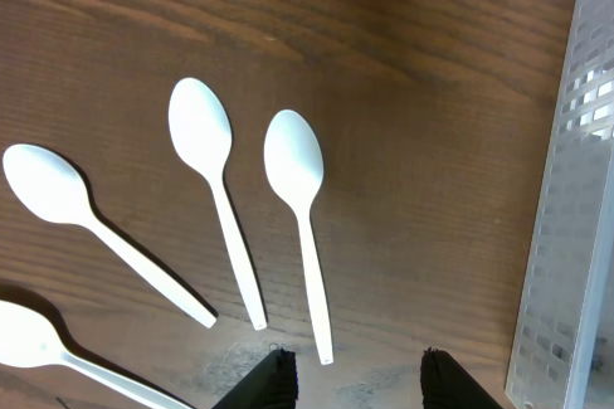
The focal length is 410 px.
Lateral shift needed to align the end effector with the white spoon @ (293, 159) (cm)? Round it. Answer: Taken left-right from the claw, the white spoon @ (293, 159) is located 4 cm left.
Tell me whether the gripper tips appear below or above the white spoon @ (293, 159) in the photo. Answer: The gripper tips appear below the white spoon @ (293, 159) in the photo.
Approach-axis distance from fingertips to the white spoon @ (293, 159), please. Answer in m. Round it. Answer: Ignoring sideways offset, the white spoon @ (293, 159) is ahead of the fingertips along the tool axis by 0.19 m.
